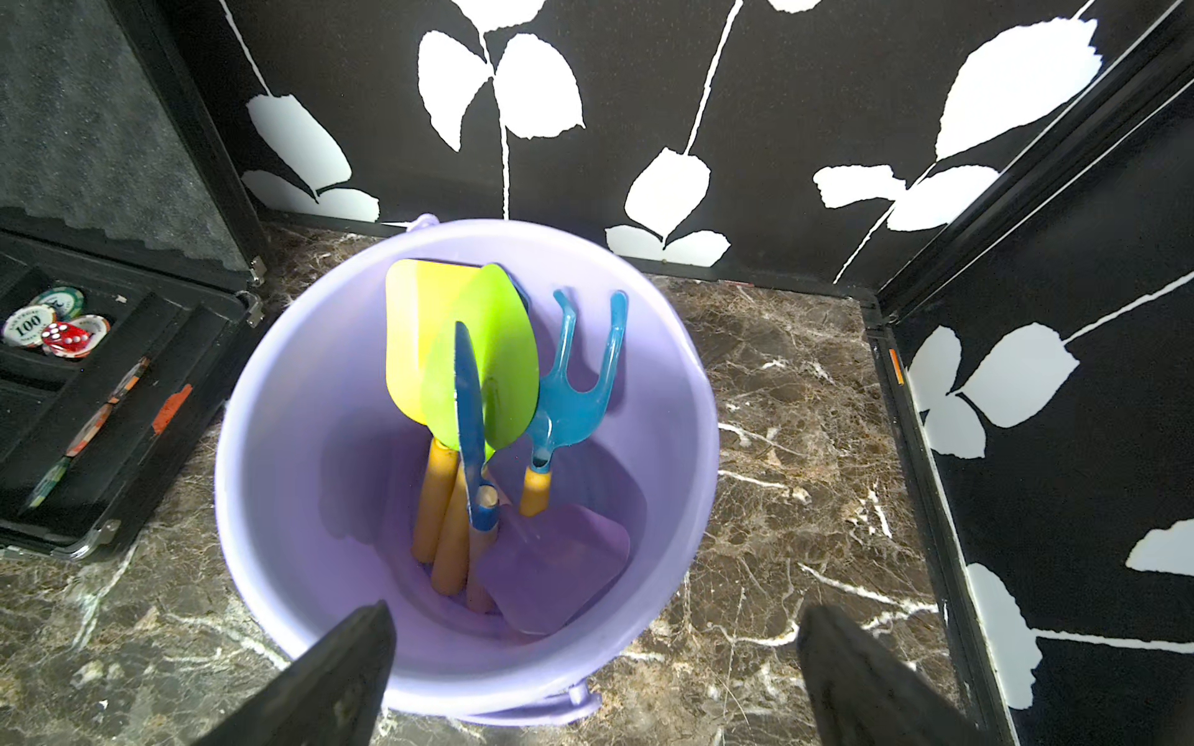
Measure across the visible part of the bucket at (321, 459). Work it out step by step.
True size ~ 20.3 cm
Opposite edges: (253, 354), (684, 573)
Size in pixels = sqrt((684 - 253)**2 + (573 - 354)**2) = 483 px
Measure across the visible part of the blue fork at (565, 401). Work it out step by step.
True size ~ 4.4 cm
Opposite edges: (539, 396), (605, 409)
Size in pixels = sqrt((605 - 539)**2 + (409 - 396)**2) = 67 px
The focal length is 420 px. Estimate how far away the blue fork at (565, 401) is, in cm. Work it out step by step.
Distance = focal length * true size / size in pixels = 420 * 4.4 / 67 = 27.6 cm
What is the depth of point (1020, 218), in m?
0.385
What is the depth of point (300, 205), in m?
0.465
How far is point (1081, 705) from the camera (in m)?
0.313
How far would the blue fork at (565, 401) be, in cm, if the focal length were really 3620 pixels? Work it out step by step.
Distance = focal length * true size / size in pixels = 3620 * 4.4 / 67 = 237.7 cm
